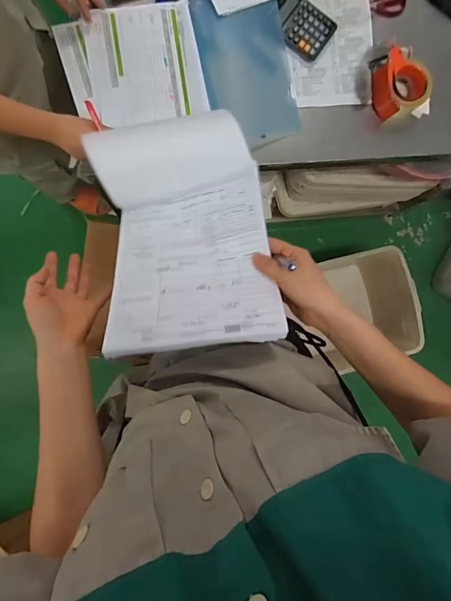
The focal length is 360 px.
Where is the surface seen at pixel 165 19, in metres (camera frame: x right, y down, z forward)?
(-0.132, -0.626, 0.791)

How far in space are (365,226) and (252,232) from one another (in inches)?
51.77

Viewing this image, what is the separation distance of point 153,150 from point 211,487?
0.46m

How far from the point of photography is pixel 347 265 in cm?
151.0

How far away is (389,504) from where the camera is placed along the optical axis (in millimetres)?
218

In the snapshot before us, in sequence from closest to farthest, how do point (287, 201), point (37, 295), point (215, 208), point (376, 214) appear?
point (37, 295) < point (215, 208) < point (287, 201) < point (376, 214)

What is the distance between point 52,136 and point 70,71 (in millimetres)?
226

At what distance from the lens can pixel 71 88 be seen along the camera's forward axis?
2.527 ft

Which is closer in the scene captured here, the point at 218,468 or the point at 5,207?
the point at 218,468

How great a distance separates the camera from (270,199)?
52.69 inches

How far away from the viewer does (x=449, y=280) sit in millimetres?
1661

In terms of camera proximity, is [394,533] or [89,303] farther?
[89,303]

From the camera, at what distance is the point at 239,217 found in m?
0.50

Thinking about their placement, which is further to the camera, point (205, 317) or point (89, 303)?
point (89, 303)

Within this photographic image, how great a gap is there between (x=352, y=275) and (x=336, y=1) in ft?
3.10

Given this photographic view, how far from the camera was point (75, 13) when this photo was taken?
30.50 inches

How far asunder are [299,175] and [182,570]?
3.602 feet

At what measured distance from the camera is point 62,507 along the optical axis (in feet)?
1.25

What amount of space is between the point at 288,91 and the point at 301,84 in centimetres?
4.4

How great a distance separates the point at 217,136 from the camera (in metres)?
0.53

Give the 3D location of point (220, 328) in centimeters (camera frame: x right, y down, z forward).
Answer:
(-0.6, 3.2, 40.6)

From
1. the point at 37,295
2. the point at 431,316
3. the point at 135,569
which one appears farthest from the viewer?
the point at 431,316

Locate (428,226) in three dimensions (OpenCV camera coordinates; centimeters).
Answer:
(94.1, -34.2, 164.8)
